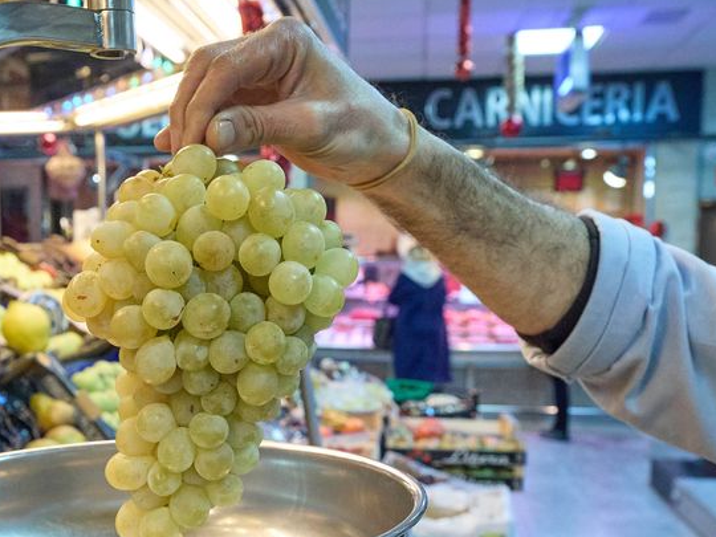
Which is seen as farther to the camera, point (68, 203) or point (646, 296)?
point (68, 203)

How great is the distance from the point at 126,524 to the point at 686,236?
10.3m

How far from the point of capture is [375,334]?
7462mm

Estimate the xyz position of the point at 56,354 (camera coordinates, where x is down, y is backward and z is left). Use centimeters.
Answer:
(30, -267, 103)

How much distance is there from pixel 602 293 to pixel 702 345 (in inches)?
8.8

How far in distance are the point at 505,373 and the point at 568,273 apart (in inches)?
271

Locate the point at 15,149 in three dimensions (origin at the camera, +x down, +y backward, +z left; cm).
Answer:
(-110, -711, 315)

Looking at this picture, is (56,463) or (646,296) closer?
(56,463)

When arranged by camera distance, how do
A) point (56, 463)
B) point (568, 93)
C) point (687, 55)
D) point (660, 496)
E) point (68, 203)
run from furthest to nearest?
point (687, 55), point (568, 93), point (660, 496), point (68, 203), point (56, 463)

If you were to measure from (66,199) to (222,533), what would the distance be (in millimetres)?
4418

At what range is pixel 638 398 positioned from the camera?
4.51 feet

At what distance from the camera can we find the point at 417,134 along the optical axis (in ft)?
3.42

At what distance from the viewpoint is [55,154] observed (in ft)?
14.6

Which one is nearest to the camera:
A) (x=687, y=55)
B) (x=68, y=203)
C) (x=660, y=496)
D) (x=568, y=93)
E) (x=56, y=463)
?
(x=56, y=463)

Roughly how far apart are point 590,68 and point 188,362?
9.81 meters

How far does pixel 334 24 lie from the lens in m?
3.60

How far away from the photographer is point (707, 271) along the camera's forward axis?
143 centimetres

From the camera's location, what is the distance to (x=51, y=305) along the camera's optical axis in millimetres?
2759

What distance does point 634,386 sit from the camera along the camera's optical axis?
1.36 m

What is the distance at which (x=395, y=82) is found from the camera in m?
9.88

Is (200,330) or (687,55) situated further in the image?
(687,55)

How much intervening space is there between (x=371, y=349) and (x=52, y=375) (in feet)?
18.0

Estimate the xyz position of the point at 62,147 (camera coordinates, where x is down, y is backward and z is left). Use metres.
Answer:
(-0.65, -4.19, 1.59)
